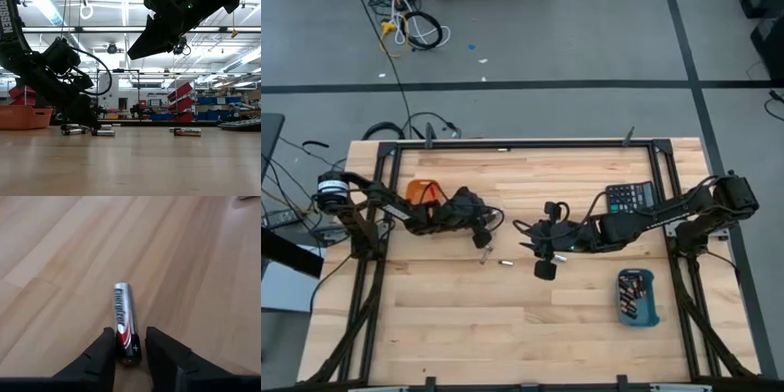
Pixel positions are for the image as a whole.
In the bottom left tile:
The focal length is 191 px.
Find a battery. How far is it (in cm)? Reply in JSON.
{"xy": [123, 323], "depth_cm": 11.1}
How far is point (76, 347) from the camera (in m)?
0.116
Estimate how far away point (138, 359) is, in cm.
10.7
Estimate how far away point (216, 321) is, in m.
0.119
